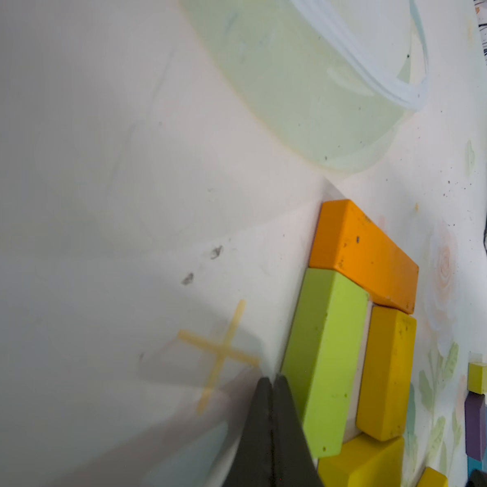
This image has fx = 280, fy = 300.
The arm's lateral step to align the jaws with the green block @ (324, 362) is 1.7cm to the right.
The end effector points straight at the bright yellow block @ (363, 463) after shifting 3.7cm to the right and 4.6cm down.
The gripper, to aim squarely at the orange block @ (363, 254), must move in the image up.
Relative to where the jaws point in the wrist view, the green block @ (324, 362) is 0.6cm up.
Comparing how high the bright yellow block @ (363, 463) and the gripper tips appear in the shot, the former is lower.
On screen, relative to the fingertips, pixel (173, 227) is higher.
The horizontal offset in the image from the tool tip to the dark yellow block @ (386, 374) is 5.6cm to the right.
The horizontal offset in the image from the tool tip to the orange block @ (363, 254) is 3.8cm to the right.
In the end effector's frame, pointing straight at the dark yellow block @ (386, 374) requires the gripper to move down.
